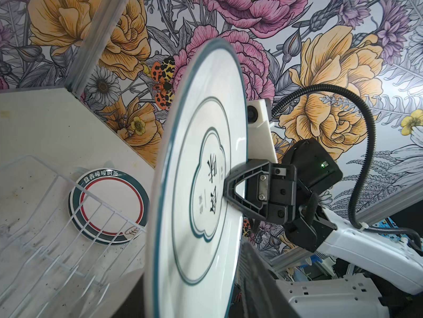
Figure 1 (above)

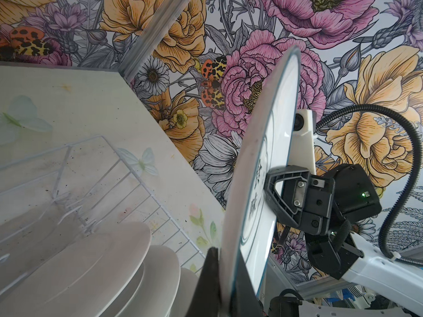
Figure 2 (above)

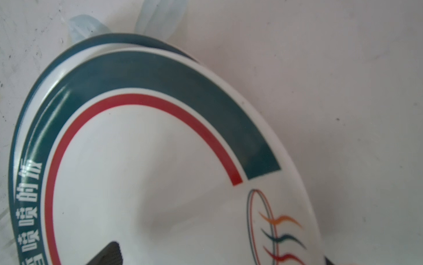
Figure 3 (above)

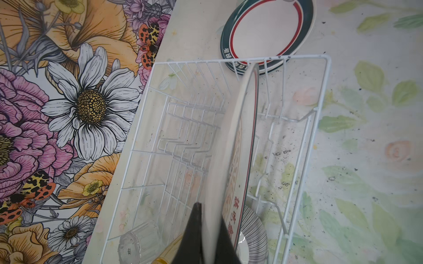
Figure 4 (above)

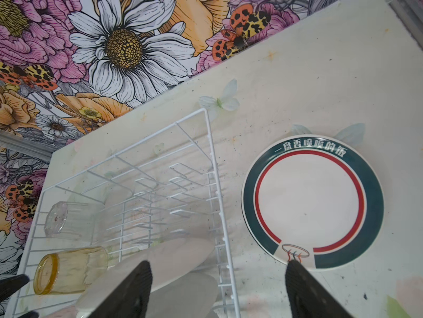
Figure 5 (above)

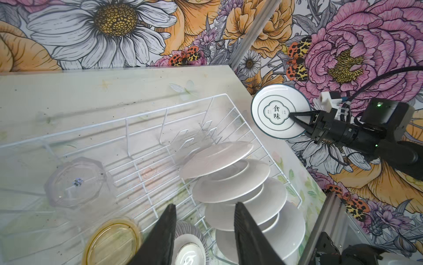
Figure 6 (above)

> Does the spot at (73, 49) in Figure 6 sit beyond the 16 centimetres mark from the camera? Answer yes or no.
Yes.
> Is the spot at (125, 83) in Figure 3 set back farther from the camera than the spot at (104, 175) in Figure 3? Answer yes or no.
No.
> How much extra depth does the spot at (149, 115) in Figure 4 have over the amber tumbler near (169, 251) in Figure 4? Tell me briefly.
Estimated 24.5 centimetres.
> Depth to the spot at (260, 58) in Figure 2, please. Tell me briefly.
Depth: 54.0 centimetres.
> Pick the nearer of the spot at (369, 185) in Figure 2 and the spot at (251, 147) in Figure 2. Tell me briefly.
The spot at (251, 147) in Figure 2, it seems.
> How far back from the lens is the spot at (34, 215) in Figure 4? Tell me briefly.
About 44.4 centimetres from the camera.
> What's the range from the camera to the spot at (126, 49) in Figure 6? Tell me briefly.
Looks like 45.8 centimetres.
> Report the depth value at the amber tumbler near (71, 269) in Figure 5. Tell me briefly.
34.1 centimetres.
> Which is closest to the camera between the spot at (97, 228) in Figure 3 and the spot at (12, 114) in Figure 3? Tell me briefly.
The spot at (97, 228) in Figure 3 sits closer.
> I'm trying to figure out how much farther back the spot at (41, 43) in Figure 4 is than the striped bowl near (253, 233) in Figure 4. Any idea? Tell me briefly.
It's 10.6 centimetres deeper.
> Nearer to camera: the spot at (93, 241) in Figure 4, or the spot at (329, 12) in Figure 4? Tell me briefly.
I'd say the spot at (329, 12) in Figure 4.
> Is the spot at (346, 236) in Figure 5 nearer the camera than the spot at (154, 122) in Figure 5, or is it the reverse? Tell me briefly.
Pretty sure it's the spot at (346, 236) in Figure 5.
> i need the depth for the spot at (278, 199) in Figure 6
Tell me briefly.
26.2 centimetres, roughly.
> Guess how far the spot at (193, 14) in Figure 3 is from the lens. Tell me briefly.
Roughly 12.3 centimetres from the viewpoint.
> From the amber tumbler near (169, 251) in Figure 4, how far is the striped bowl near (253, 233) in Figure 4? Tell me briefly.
Roughly 15.1 centimetres in a straight line.
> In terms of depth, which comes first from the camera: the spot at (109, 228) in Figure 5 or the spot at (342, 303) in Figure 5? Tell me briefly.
That would be the spot at (342, 303) in Figure 5.
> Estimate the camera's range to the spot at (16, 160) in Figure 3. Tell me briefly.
Its depth is about 12.9 centimetres.
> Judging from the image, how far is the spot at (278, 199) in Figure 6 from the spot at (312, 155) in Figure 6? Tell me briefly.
approx 52.0 centimetres
